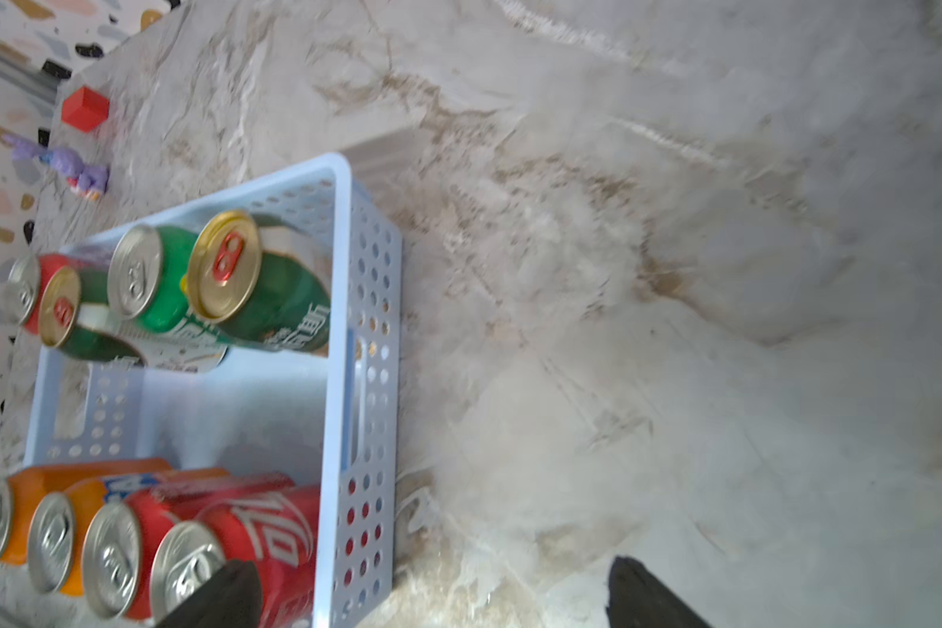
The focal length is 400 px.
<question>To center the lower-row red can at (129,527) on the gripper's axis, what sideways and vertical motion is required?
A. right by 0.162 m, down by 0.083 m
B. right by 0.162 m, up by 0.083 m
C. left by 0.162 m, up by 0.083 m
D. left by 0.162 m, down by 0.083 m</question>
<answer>D. left by 0.162 m, down by 0.083 m</answer>
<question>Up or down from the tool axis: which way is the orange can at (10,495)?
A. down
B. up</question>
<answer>A. down</answer>
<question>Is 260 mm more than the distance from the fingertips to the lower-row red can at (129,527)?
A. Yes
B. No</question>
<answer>A. Yes</answer>
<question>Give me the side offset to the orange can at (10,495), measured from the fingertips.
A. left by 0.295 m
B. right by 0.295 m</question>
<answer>A. left by 0.295 m</answer>
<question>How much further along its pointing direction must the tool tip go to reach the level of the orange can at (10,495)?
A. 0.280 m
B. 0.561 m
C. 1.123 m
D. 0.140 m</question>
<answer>D. 0.140 m</answer>
